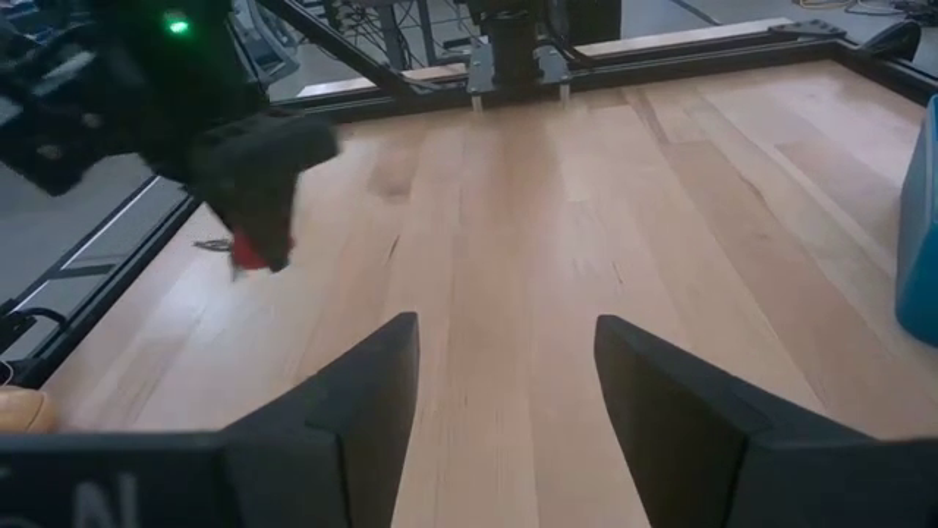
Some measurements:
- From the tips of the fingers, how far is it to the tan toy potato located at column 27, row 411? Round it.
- ~32 centimetres
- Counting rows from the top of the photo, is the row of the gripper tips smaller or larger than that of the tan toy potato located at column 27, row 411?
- smaller
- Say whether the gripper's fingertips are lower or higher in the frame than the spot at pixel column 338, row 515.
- higher
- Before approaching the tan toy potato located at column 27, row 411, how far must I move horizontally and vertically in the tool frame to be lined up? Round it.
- left 26 centimetres, down 12 centimetres
